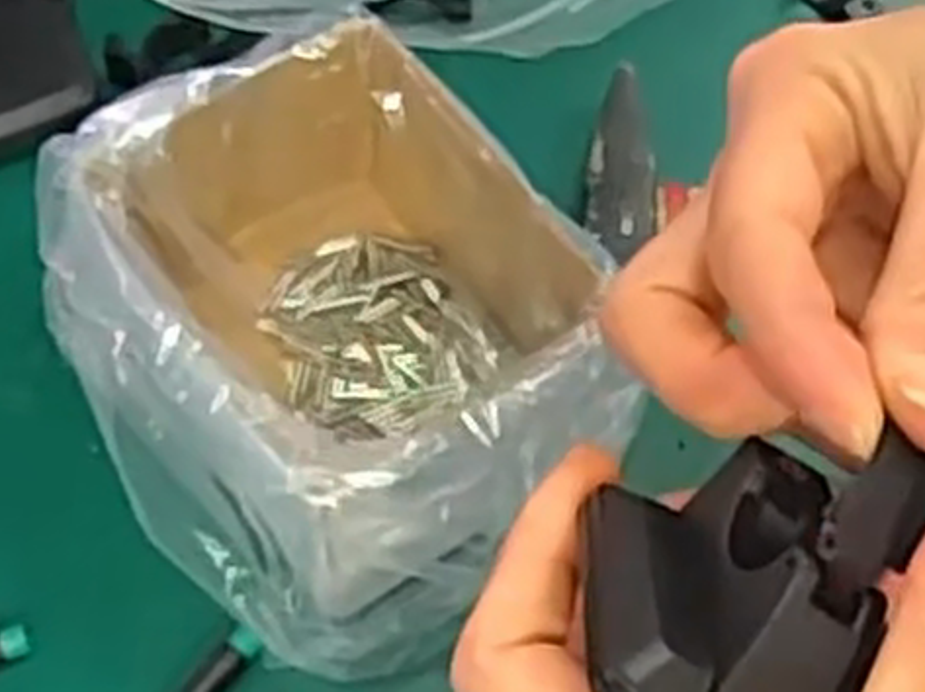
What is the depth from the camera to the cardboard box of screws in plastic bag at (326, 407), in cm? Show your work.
Opposite edges: (42, 144), (472, 599)
Physical size across the line of sight ≈ 16.0 cm
Apparent size = √((472 - 42)² + (599 - 144)²) = 626 px
Focal length ≈ 1550 px
Distance from the camera = focal length · physical size / apparent size = 1550 · 16.0 / 626 = 39.6 cm
